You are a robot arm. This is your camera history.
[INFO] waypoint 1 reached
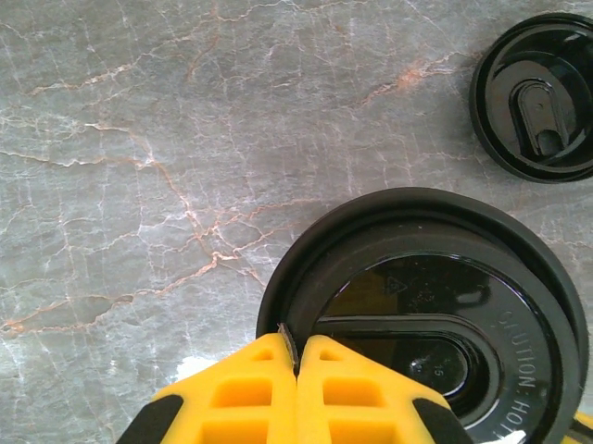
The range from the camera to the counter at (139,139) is 205 millimeters.
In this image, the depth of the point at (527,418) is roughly 94 millimeters.
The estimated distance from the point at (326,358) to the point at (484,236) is 51 millimeters.
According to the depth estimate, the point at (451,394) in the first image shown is 101 millimeters from the camera.
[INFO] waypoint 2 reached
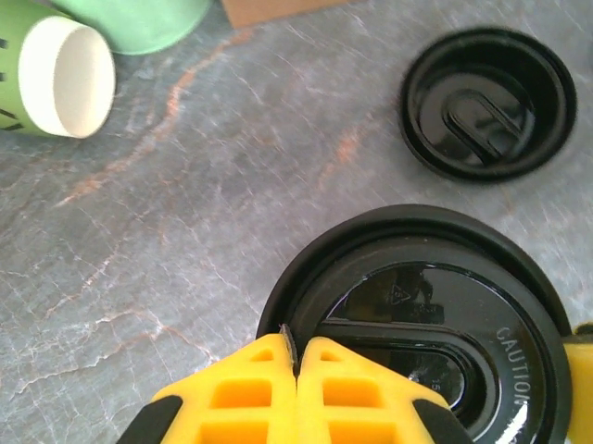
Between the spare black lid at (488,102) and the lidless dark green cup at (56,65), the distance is 233 millimeters.
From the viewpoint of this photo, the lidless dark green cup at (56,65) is 179 millimeters away.
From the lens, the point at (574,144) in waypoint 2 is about 209 millimeters away.
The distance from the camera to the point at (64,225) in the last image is 229 millimeters.
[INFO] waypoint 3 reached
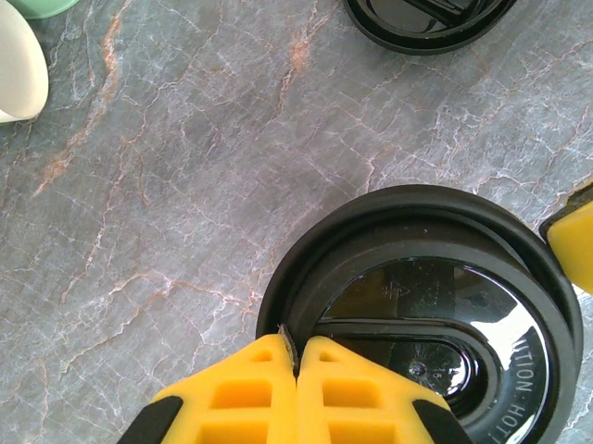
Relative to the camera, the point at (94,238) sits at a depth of 227 millimeters.
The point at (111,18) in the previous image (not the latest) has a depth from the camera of 202 millimeters.
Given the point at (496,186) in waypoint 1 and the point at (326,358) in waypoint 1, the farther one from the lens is the point at (496,186) in waypoint 1.
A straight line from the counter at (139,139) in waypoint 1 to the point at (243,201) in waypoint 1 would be 68 millimeters long.
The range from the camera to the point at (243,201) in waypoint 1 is 210 millimeters.
